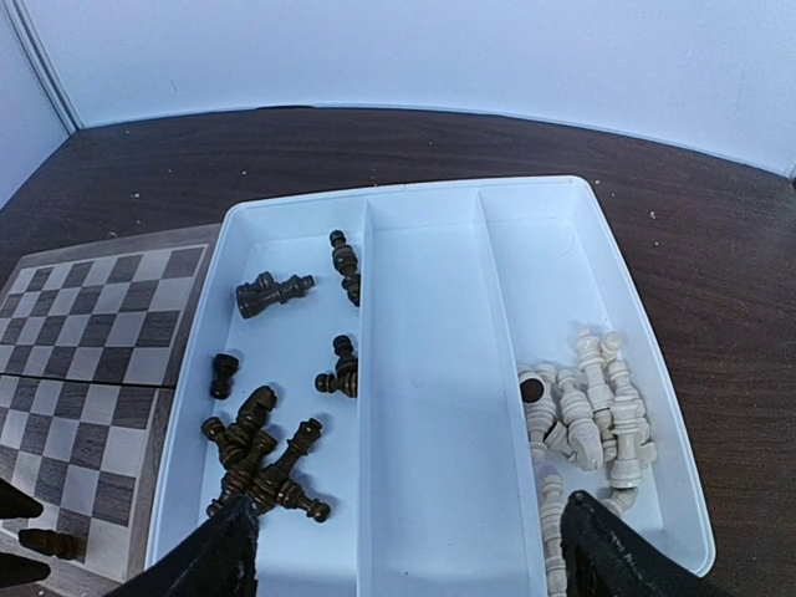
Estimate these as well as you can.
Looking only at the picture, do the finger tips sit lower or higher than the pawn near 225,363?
In the picture, the finger tips appear lower than the pawn near 225,363.
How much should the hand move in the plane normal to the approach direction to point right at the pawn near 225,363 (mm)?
Move 113 millimetres left and 50 millimetres down.
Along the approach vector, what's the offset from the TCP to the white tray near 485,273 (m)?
Close to 0.199 metres.
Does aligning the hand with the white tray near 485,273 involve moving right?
Yes
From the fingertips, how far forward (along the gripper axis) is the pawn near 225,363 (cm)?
Around 14.4 centimetres forward.
